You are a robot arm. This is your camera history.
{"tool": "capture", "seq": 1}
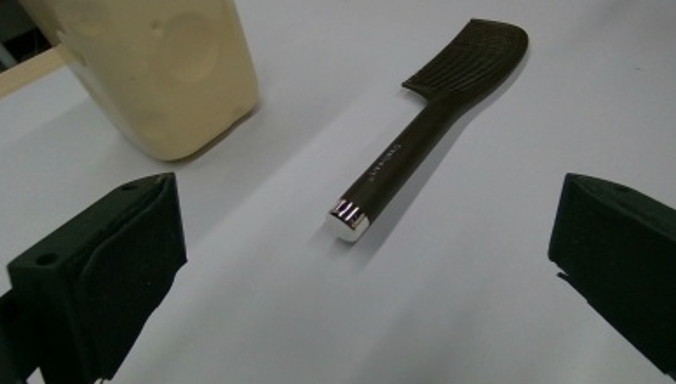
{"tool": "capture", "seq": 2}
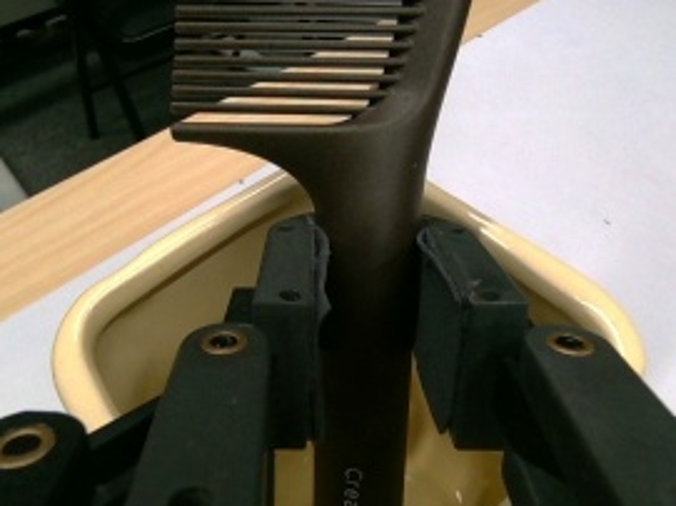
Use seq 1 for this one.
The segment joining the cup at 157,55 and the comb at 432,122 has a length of six inches.
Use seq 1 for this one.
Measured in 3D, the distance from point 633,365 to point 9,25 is sixty-eight inches.
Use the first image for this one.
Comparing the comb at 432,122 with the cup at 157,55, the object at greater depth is the comb.
